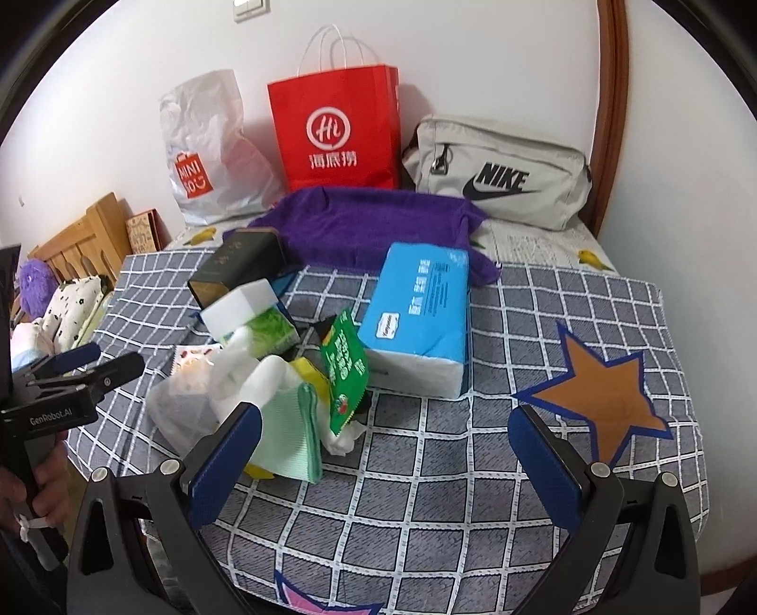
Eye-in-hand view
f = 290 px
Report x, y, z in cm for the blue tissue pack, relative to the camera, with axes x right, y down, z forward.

(2.1, 0.8, 22.8)

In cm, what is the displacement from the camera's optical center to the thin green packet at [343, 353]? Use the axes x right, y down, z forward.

(-3.3, 2.6, 23.4)

